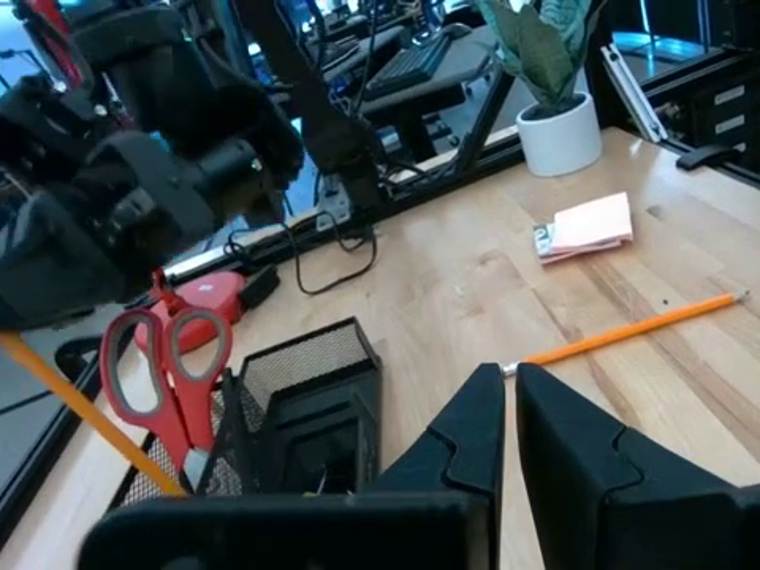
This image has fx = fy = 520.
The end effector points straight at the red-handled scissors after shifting 7 inches to the left and 4 inches down.
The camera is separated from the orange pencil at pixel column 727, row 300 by 14 inches.
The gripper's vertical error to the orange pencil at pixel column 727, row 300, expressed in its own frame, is 3 inches down.
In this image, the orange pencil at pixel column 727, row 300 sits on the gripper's right.
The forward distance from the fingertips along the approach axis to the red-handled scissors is 6 inches.
